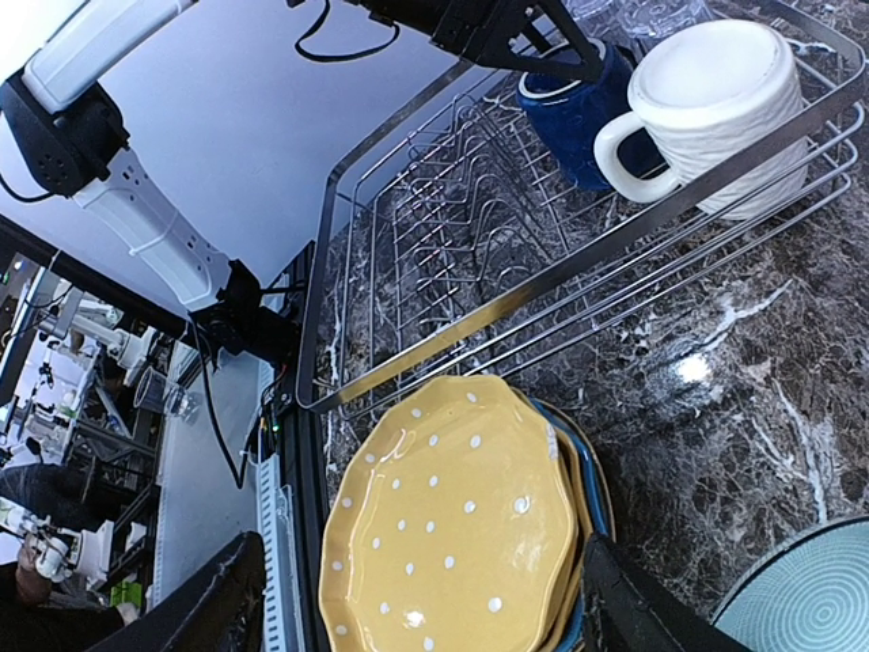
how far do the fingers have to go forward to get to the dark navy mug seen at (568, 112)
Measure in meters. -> 0.242m
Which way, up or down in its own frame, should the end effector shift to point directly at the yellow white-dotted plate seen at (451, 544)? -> down
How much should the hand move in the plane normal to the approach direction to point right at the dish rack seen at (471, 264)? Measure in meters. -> right by 0.045m, then down by 0.046m
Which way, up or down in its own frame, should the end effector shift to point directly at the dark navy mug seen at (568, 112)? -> up
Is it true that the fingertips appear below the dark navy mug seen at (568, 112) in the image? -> yes
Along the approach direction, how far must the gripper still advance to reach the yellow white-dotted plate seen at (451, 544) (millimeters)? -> 96mm
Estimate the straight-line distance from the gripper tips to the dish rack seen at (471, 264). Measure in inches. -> 14.1in
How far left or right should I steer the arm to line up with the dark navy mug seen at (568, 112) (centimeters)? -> right by 9.4cm
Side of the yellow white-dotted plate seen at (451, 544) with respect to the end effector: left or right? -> right
